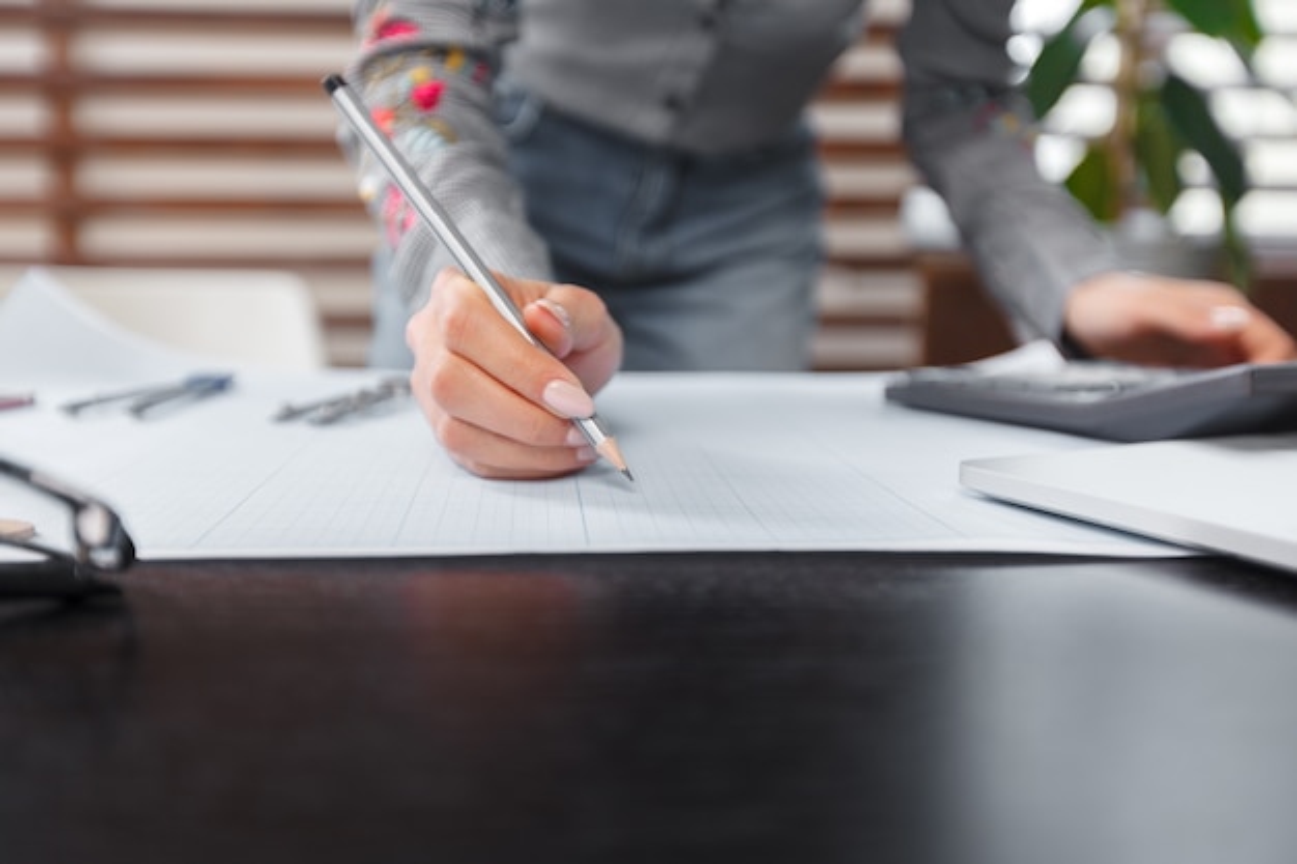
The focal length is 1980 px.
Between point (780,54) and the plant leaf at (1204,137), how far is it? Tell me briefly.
Looks like 2.3ft.
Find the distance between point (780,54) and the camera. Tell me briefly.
Looks like 4.1ft.
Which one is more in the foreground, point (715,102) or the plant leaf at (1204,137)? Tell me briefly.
The nearer one is point (715,102).
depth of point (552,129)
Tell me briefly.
Estimated at 4.2ft.
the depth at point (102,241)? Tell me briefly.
Point (102,241) sits about 7.3ft away.
